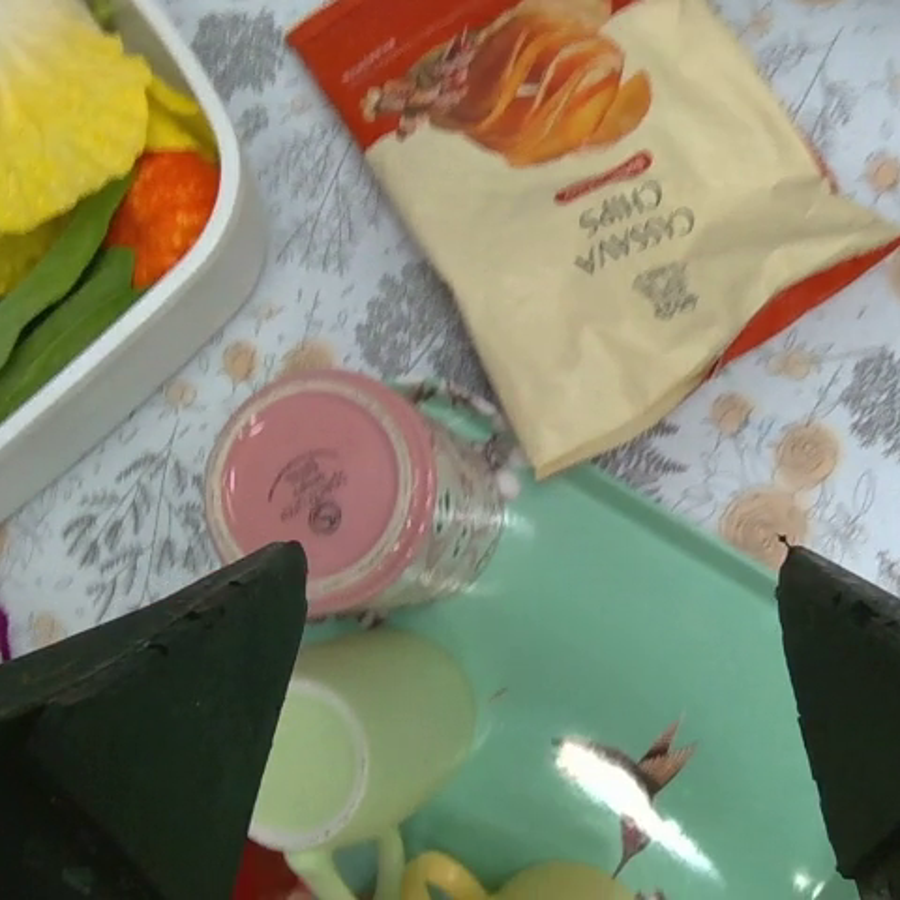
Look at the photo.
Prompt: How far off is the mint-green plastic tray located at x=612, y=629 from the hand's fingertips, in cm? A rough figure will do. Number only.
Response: 23

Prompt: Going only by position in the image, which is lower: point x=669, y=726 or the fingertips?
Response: point x=669, y=726

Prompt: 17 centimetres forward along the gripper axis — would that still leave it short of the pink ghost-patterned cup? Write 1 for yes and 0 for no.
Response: 0

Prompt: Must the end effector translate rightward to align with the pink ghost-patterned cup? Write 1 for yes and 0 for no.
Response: 0

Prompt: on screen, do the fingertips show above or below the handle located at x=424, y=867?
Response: above

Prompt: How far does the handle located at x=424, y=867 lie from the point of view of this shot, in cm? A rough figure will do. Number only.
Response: 34

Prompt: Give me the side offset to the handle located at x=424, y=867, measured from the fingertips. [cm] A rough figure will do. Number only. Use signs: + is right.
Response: -5

